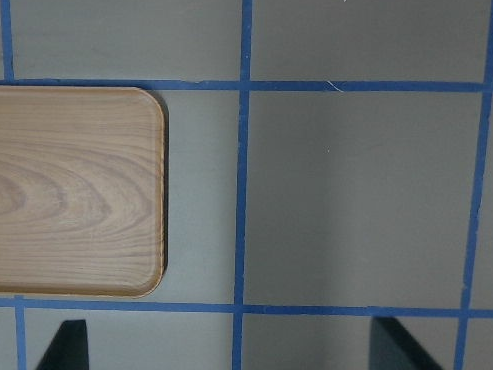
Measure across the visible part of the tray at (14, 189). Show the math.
Real size ~ 22.2 cm
Opposite edges: (16, 291), (18, 87)
Apparent size = sqrt((18 - 16)**2 + (291 - 87)**2) = 204 px
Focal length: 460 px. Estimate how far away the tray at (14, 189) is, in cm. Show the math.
Distance = focal length * real size / apparent size = 460 * 22.2 / 204 = 50.1 cm
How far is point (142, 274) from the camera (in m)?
0.503
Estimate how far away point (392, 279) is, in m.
0.495
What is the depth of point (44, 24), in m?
0.470
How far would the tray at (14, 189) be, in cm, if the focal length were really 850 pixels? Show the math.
Distance = focal length * real size / apparent size = 850 * 22.2 / 204 = 92.5 cm
